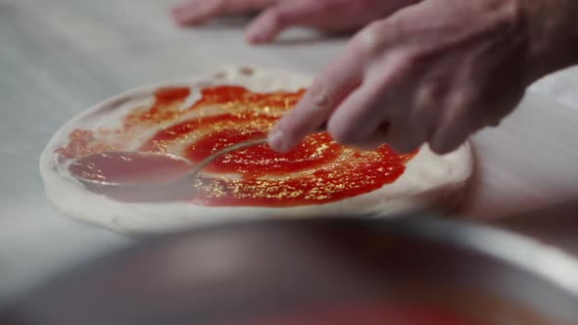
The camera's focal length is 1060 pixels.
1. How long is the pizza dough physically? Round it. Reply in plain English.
Looks like 28 centimeters.
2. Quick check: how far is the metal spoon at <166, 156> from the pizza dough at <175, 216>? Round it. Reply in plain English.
They're about 7 centimeters apart.
